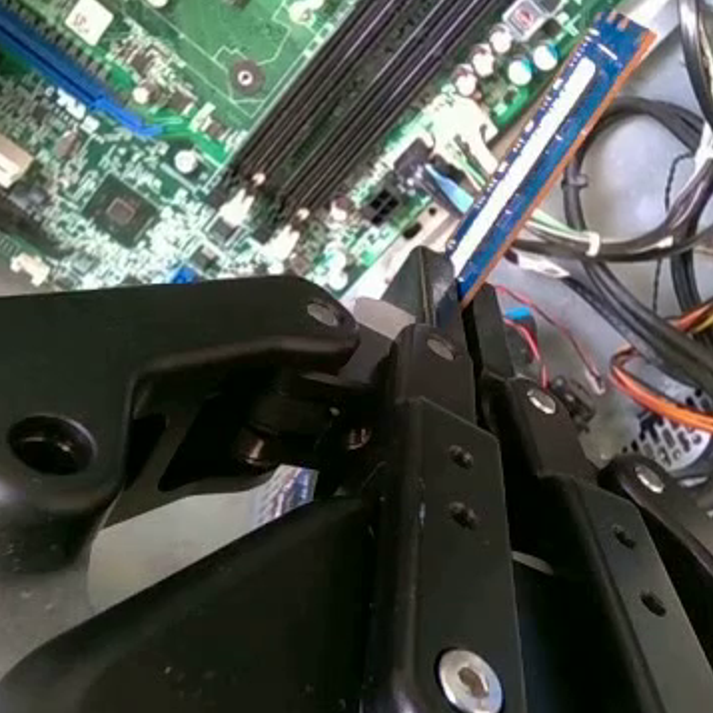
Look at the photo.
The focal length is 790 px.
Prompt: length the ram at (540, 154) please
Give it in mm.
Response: 64 mm.

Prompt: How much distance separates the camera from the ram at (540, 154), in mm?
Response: 164 mm.

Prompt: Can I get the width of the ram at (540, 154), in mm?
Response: 11 mm.

